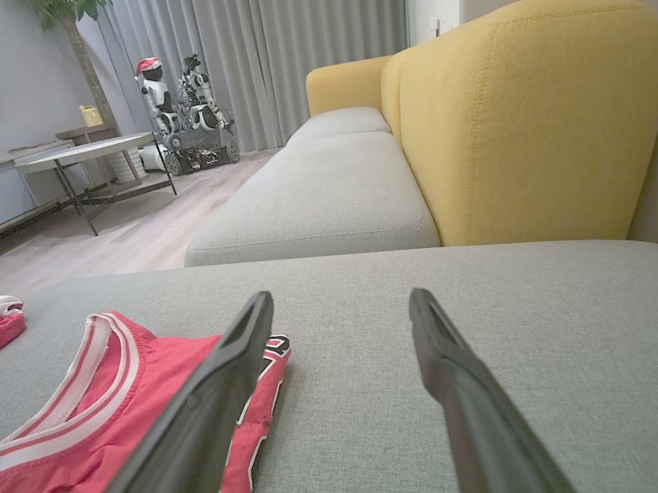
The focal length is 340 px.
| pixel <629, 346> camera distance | 0.27 metres |
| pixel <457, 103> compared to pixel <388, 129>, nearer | pixel <457, 103> |
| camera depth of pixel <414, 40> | 2.85 metres |
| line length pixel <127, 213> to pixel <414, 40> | 2.60 metres |
